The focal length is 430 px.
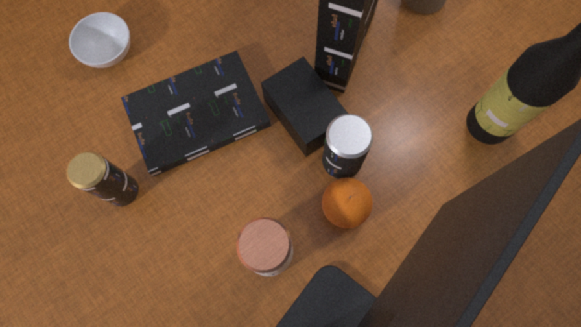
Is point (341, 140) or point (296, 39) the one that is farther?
point (296, 39)

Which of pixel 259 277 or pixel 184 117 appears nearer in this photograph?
pixel 259 277

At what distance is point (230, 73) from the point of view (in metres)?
0.74

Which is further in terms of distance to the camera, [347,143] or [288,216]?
[288,216]

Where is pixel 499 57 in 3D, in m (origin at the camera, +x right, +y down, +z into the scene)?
(0.370, -0.187, 0.763)

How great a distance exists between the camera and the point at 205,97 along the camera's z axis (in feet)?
2.38

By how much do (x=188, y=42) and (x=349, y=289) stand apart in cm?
51.1

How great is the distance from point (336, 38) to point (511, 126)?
0.29m

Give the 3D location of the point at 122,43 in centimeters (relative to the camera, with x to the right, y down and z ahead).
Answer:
(-30.5, -21.8, 78.2)

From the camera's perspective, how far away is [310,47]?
0.78 m

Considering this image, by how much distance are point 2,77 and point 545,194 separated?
0.86 m

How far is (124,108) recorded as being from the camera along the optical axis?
75.0cm

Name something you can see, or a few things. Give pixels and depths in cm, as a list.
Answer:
- book (194,113): 71.6 cm
- can (264,246): 56.7 cm

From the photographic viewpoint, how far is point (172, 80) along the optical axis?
0.73 m

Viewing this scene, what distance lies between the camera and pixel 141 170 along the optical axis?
0.72m

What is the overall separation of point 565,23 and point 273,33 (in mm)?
528

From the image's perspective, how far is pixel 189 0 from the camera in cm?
81.1

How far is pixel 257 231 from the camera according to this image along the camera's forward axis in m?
0.57
